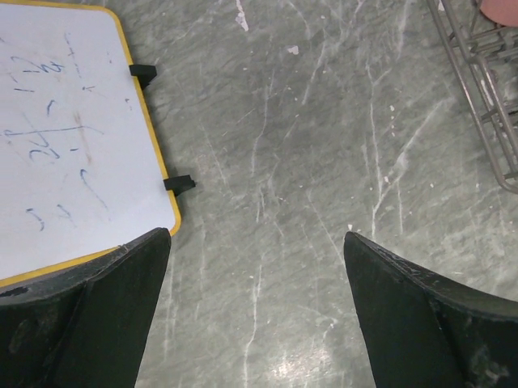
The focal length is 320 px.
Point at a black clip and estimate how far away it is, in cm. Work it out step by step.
Position in the image: (182, 183)
Endpoints: (167, 189), (190, 178)
Size in pixels = √((190 - 167)² + (189 - 178)²) = 25 px
Real size ≈ 2.9 cm
Distance from the camera = focal length × real size / size in pixels = 320 × 2.9 / 25 = 37.1 cm
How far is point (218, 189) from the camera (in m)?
0.38
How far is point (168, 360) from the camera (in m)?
0.37
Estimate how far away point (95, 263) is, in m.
0.10
